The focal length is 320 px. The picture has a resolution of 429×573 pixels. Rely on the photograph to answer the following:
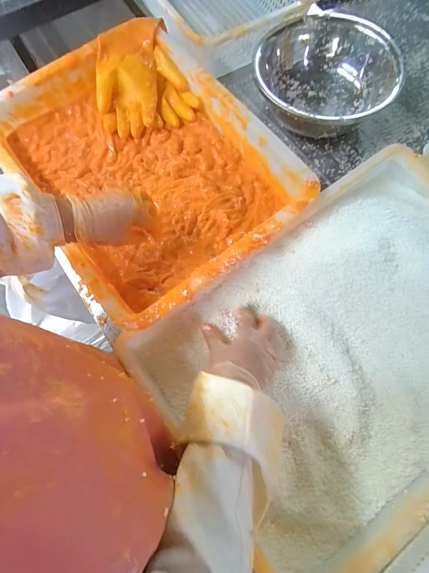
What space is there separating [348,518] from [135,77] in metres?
0.796

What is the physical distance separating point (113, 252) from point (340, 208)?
1.262ft

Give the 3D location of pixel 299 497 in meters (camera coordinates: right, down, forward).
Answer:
(0.116, 0.287, 0.436)

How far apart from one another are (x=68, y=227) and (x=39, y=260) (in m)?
0.050

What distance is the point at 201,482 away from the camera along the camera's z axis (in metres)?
0.313

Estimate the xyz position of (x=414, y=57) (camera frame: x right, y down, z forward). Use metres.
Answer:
(0.502, -0.576, 0.803)

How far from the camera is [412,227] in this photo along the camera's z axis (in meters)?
0.500

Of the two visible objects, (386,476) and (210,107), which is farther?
(210,107)

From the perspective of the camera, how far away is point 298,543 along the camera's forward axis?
420mm

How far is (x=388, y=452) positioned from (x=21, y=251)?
54.7 centimetres

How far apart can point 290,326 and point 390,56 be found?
60.6 centimetres

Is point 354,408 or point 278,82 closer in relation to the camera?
point 354,408

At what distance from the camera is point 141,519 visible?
0.220m

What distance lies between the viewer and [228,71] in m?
0.760

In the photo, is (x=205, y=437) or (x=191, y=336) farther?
(x=191, y=336)

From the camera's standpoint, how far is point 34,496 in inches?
6.55

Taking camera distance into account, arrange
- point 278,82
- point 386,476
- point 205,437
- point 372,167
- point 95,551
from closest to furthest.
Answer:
1. point 95,551
2. point 205,437
3. point 386,476
4. point 372,167
5. point 278,82

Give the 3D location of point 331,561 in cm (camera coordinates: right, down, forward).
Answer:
(14.8, 34.9, 40.6)

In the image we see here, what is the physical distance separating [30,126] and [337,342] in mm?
665

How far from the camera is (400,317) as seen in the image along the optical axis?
0.472 metres

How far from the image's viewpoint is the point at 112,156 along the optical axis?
578 millimetres

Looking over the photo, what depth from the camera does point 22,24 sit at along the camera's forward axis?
0.828 m

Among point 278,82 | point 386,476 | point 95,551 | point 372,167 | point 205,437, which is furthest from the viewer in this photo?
point 278,82
